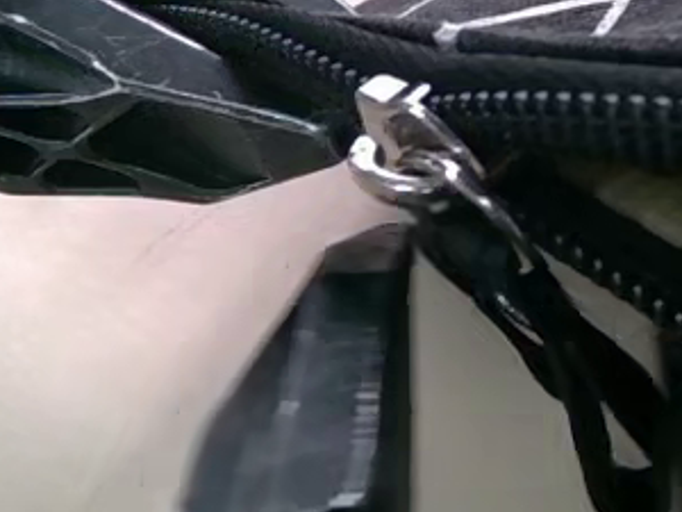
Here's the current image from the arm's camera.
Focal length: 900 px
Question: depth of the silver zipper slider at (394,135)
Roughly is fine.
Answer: roughly 8 cm

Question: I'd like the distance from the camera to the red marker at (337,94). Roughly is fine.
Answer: The camera can't see the red marker from here.

